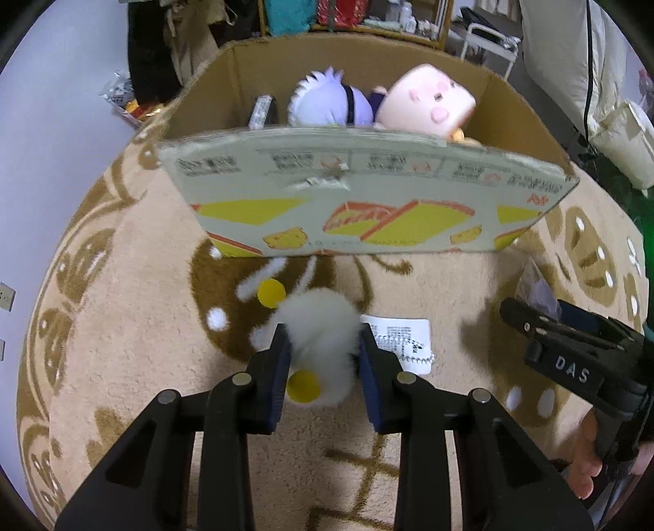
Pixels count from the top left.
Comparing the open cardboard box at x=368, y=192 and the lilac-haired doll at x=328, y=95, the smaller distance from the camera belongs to the open cardboard box.
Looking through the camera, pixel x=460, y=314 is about 0.170 m away.
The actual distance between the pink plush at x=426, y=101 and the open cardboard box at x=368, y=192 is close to 0.091 m.
